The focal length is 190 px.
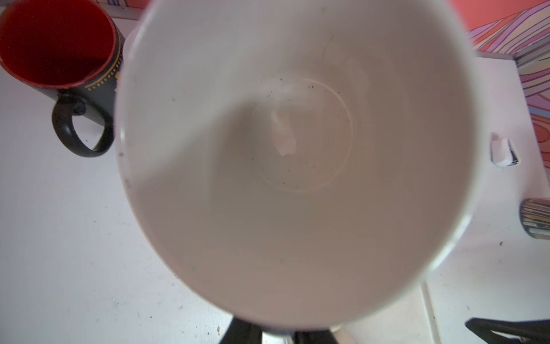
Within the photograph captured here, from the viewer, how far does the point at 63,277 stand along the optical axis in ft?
0.831

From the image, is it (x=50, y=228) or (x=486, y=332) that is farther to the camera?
(x=50, y=228)

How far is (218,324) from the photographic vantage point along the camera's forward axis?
0.281 meters

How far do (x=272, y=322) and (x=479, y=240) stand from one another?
0.546m

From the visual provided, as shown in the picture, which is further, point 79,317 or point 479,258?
point 479,258

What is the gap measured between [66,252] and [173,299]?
0.152m

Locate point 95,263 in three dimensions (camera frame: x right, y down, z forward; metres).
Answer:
(-0.248, 0.121, 0.262)

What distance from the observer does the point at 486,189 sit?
42.2 centimetres

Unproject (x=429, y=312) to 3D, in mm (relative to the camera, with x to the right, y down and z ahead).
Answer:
(276, 242, 346)

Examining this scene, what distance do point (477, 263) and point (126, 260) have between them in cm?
63.2

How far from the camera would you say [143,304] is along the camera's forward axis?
0.873ft

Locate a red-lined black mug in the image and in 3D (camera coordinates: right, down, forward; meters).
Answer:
[57, 45], at (-0.263, -0.138, 0.230)

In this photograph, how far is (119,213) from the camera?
0.277 metres

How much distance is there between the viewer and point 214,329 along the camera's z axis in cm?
27.9

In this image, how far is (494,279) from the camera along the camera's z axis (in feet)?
1.278

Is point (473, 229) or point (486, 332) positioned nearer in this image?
point (486, 332)

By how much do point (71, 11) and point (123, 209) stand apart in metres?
0.227

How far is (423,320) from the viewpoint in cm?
34.3
